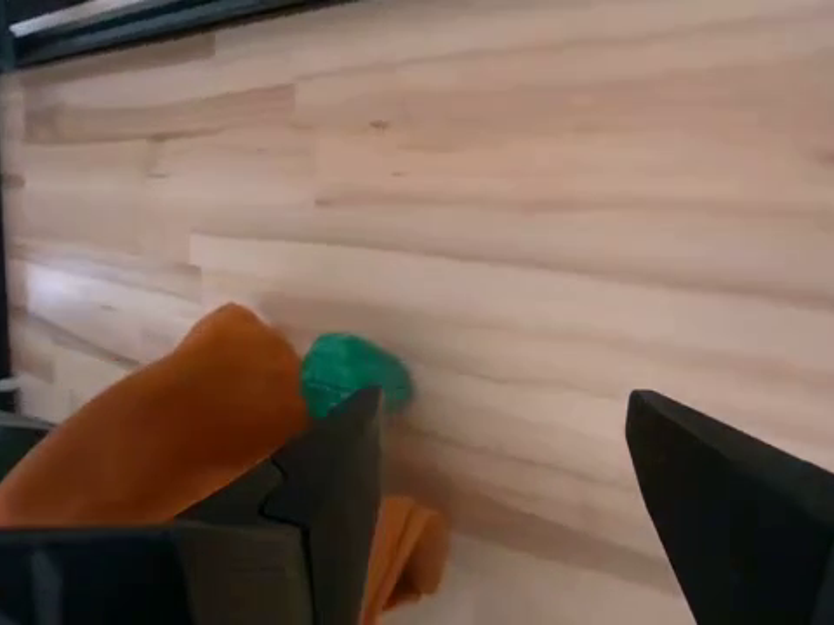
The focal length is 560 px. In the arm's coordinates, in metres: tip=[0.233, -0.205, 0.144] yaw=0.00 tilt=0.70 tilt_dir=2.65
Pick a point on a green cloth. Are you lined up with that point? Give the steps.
Green cloth: at (350, 365)
Spot straight below the gripper: (695, 349)
Gap right in the image: about -0.144 m
Gap up in the image: about -0.012 m
Image right, in the arm's axes = (cos(yaw), sin(yaw)) = (cos(0.00), sin(0.00)) = (1.000, 0.000)
Image up, in the arm's axes = (-sin(yaw), cos(yaw)) = (0.000, 1.000)
Move = gap right * image right + gap up * image up = -0.144 * (1.000, 0.000) + (-0.012) * (0.000, 1.000) = (-0.144, -0.012) m
New position = tip + move = (0.233, -0.205) + (-0.144, -0.012) = (0.089, -0.217) m
Distance to move = sqrt((-0.144)^2 + (-0.012)^2) = 0.144 m
Lined up (within 0.02 m)? 0.144 >= 0.02, so no
